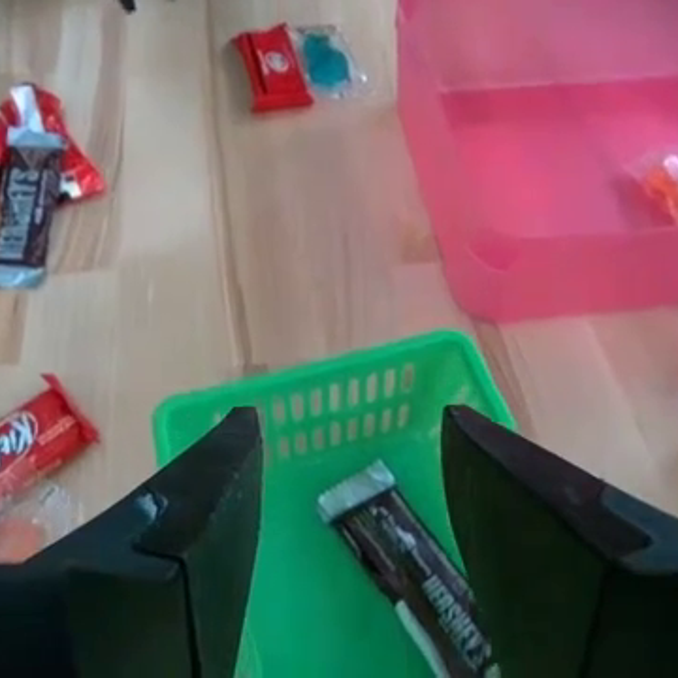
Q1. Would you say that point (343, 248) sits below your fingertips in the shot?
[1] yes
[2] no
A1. 2

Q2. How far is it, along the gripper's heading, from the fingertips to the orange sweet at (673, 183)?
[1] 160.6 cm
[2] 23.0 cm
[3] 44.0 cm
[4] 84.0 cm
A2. 2

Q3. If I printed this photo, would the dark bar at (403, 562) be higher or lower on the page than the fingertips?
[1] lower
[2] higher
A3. 1

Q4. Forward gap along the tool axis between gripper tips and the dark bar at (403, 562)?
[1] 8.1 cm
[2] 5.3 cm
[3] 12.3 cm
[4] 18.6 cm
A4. 1

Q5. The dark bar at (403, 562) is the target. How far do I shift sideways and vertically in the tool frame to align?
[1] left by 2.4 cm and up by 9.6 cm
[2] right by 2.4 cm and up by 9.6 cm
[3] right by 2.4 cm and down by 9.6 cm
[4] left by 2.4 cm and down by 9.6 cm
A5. 3

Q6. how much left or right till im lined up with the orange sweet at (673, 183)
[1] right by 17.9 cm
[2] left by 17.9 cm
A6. 1

